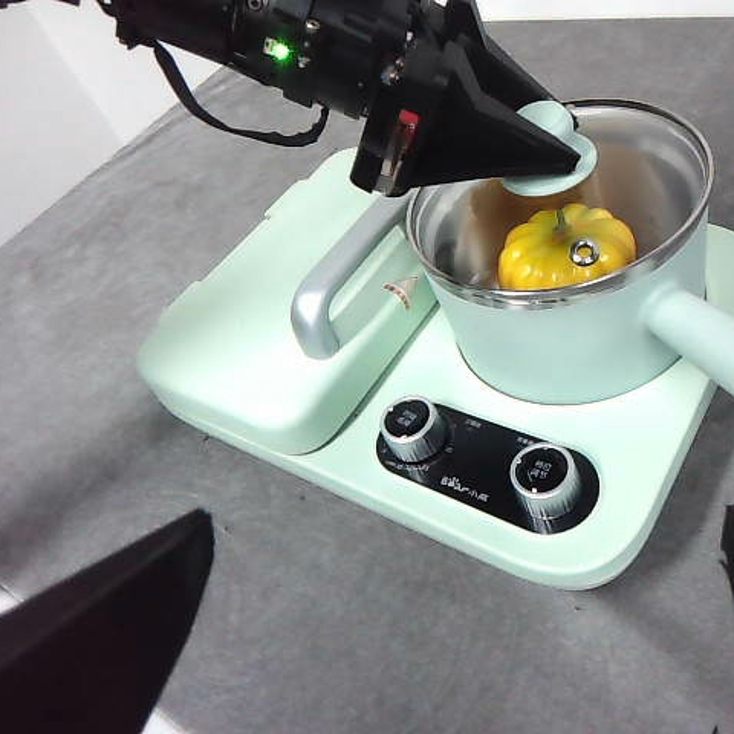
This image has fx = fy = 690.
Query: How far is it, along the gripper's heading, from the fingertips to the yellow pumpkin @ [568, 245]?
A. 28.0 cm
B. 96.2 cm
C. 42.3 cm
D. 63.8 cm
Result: A.
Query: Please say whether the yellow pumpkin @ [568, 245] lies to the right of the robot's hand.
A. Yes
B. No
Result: A.
